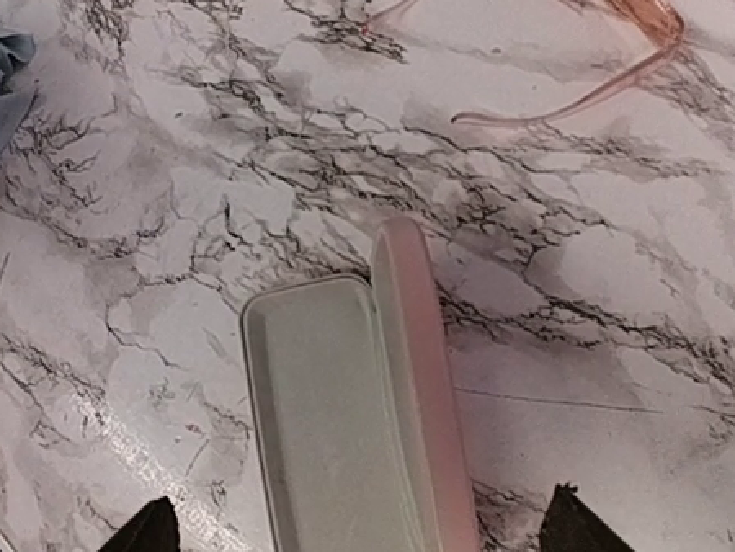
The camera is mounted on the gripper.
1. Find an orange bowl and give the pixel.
There isn't an orange bowl in this view.
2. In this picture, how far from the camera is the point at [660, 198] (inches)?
Its depth is about 10.9 inches.
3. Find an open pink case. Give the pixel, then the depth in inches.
[343, 456], 10.4 inches
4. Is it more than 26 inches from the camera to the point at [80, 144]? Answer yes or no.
No
